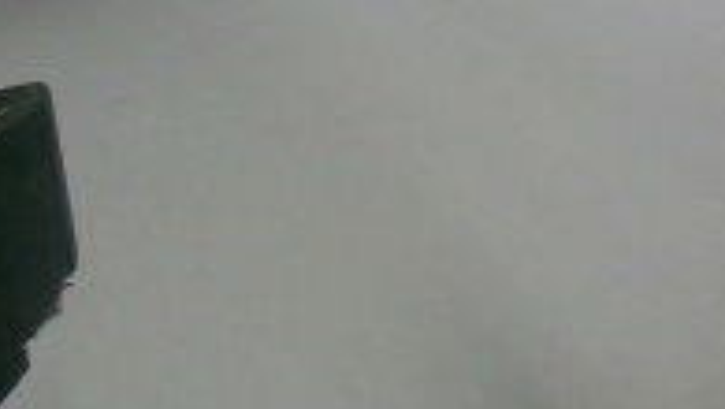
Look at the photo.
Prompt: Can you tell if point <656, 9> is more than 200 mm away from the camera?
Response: Yes.

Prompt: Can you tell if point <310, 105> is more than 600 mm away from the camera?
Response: No.

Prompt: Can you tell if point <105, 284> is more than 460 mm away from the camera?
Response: No.

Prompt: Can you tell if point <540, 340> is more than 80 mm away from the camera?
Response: Yes.

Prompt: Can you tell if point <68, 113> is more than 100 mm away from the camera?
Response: Yes.

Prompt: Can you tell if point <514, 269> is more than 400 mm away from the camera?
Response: No.

